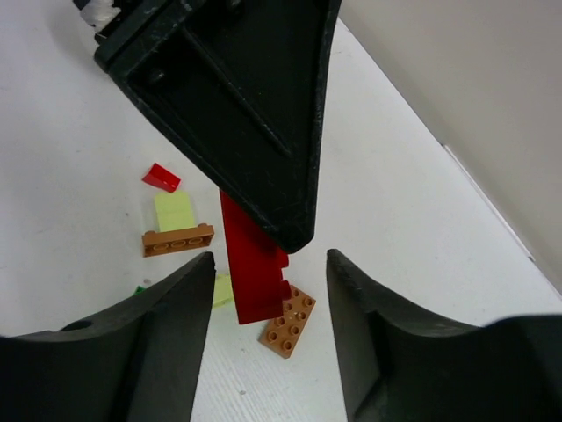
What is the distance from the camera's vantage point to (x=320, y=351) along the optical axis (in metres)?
0.339

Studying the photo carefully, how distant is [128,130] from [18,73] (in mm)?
127

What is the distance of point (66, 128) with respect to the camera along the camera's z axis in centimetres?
35.5

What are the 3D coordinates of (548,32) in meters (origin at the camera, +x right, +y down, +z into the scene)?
(0.334, -0.228, 0.432)

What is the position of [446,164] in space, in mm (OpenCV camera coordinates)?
(259, -77, 546)

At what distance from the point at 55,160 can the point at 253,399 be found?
29.2 cm

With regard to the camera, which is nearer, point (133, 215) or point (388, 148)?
point (133, 215)

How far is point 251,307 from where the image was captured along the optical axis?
14.2 cm

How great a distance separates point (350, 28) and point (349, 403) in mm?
699

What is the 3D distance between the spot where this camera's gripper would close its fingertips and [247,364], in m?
0.200

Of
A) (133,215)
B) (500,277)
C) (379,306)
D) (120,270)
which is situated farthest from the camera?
(500,277)

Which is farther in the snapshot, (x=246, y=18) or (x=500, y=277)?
(x=500, y=277)

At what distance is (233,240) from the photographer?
0.134 metres

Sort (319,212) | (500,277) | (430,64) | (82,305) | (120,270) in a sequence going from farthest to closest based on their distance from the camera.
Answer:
1. (430,64)
2. (500,277)
3. (319,212)
4. (120,270)
5. (82,305)

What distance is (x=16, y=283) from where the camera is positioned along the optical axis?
10.97 inches

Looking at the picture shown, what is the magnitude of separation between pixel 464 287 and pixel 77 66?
54.0cm

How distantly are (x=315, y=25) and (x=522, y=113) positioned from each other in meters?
0.514

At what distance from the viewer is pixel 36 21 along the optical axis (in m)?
0.403

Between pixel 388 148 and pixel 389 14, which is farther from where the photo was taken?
pixel 389 14

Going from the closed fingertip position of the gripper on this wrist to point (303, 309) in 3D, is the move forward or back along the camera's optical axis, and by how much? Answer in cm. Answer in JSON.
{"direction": "forward", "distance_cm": 19.4}

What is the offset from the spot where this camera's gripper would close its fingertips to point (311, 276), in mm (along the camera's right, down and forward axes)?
(36, 48, 224)

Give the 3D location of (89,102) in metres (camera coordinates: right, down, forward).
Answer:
(-0.213, -0.122, 0.378)

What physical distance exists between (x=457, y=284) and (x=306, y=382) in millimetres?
242

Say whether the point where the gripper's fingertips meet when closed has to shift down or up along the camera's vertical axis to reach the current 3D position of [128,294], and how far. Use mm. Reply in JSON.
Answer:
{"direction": "down", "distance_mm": 52}

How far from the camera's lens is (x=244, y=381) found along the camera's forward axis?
0.303 meters

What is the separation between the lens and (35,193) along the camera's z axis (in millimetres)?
315

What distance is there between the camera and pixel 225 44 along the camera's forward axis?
0.100 meters
